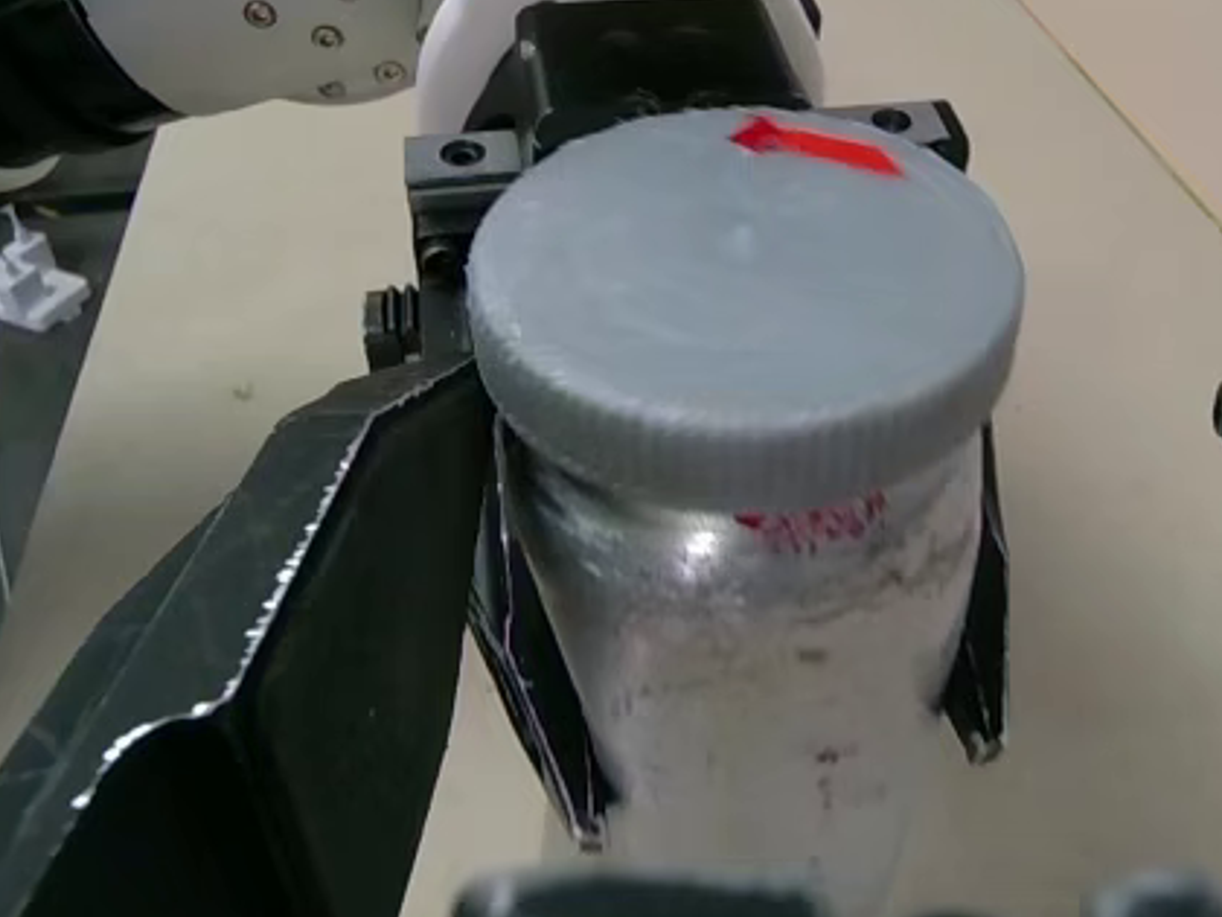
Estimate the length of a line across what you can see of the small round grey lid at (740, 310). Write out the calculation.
Real size ≈ 4.2 cm
Endpoints: (469, 310), (1019, 310)
Apparent size = 1019 - 469 = 550 px
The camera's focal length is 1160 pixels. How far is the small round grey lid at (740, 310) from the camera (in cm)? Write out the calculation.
Distance = focal length * real size / apparent size = 1160 * 4.2 / 550 = 8.9 cm
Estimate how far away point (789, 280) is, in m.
0.092
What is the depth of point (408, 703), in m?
0.074
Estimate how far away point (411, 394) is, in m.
0.081
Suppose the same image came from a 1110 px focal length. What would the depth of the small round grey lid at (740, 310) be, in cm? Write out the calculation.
Distance = focal length * real size / apparent size = 1110 * 4.2 / 550 = 8.5 cm
